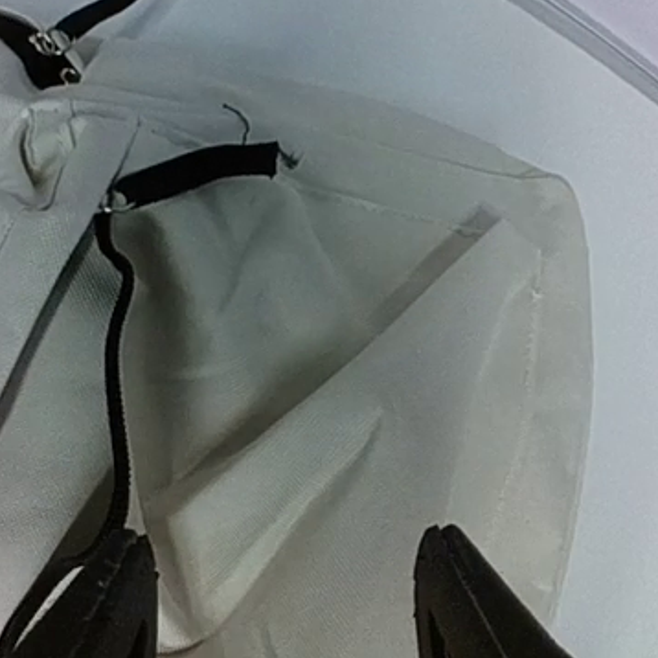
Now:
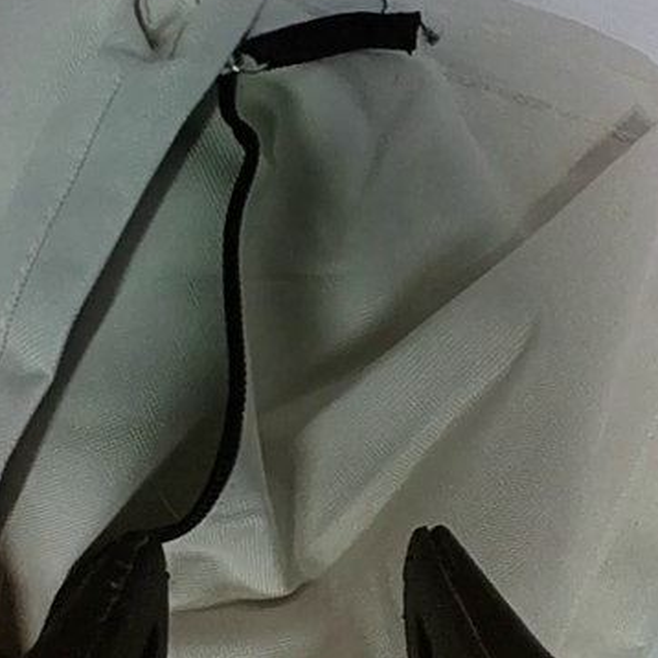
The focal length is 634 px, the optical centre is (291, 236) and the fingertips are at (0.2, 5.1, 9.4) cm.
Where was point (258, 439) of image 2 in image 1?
[142, 518]
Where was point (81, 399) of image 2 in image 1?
out of view
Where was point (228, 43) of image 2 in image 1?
[101, 185]
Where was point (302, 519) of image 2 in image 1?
[192, 584]
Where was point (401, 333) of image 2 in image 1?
[262, 427]
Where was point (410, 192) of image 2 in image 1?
[267, 300]
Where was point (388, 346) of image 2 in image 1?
[251, 439]
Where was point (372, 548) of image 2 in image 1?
[253, 610]
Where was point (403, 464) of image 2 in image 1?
[269, 542]
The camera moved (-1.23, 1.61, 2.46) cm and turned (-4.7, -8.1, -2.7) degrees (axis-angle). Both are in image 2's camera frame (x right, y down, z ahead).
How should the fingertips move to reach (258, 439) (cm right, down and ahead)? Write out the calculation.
Match in image 1: (142, 518)
Lens distortion: too large to triangulate
Estimated depth: about 13.7 cm
Right of the camera = (x - centre x) * depth / focal length = (258 - 291) * 13.7 / 634 = -0.7 cm
Down from the camera = (y - centre y) * depth / focal length = (439 - 236) * 13.7 / 634 = 4.4 cm
From the fingertips = (right, down, depth) - fingertips = (-0.7, 4.4, 13.7) - (0.2, 5.1, 9.4) = (-0.9, -0.7, 4.3) cm
Would the fingertips close on that exact spot? no
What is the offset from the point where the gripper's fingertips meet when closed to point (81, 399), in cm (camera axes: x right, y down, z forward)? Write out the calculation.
Match in image 1: out of view, so can't triangulate
Estimated depth: about 13.7 cm
Right of the camera: about -4.8 cm
Down from the camera: about 3.7 cm
From the fingertips = (right, down, depth) - fingertips = (-4.8, 3.7, 13.7) - (0.2, 5.1, 9.4) = (-5.0, -1.4, 4.3) cm
Would the fingertips close on that exact spot? no
